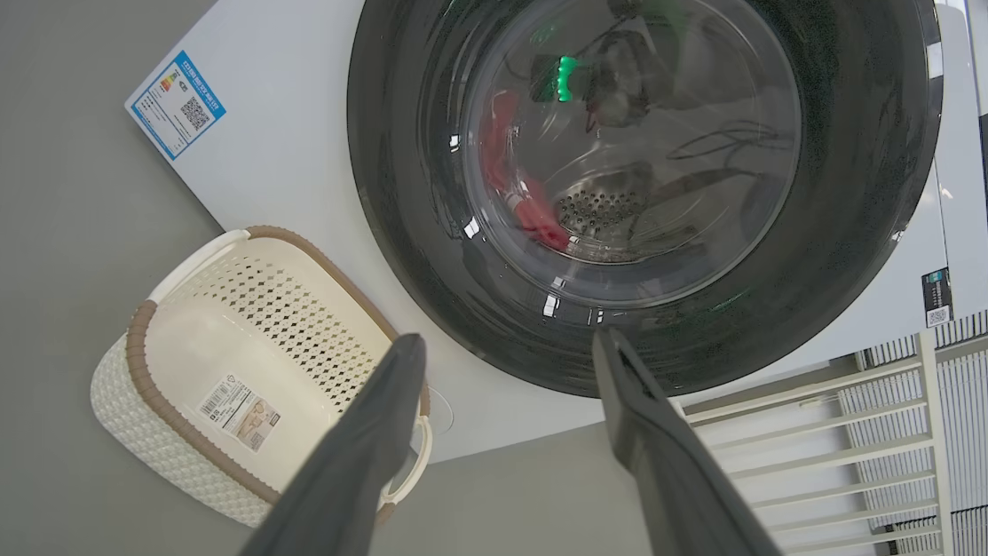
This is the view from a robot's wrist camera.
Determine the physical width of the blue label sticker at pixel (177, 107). 0.064 m wide.
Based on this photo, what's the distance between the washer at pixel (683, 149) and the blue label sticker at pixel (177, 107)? My estimate is 0.476 m.
